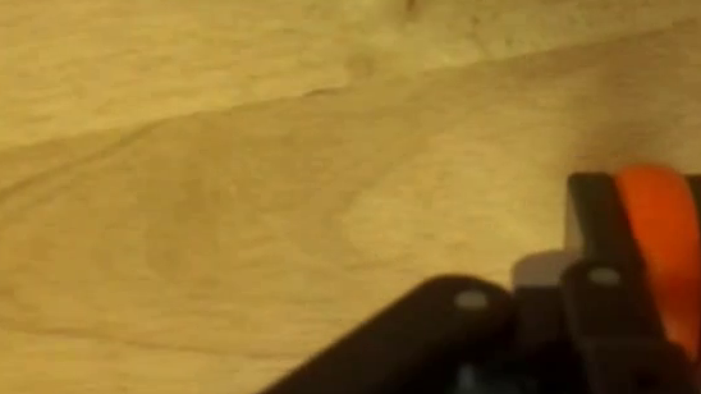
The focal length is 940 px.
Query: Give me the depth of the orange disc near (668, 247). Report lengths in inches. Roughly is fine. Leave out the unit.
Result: 6
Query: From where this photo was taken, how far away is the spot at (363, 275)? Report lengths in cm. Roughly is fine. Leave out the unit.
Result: 20
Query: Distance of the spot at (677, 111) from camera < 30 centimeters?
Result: Yes.
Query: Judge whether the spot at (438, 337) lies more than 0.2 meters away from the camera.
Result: No.
